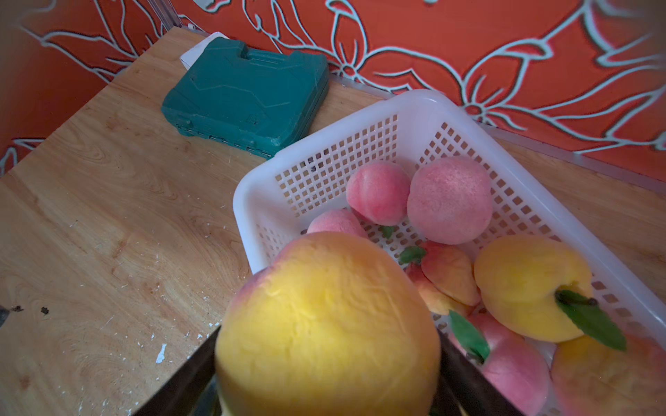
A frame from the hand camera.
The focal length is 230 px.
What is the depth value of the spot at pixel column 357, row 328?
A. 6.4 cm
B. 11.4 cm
A.
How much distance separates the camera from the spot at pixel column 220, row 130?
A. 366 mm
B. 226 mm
A.
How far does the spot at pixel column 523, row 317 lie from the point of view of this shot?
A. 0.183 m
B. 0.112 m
A.
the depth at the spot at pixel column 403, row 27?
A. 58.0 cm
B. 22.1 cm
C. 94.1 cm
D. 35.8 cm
D.
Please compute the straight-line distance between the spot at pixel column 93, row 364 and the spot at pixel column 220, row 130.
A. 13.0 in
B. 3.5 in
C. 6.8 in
A.
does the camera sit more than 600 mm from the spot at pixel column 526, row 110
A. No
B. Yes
A.
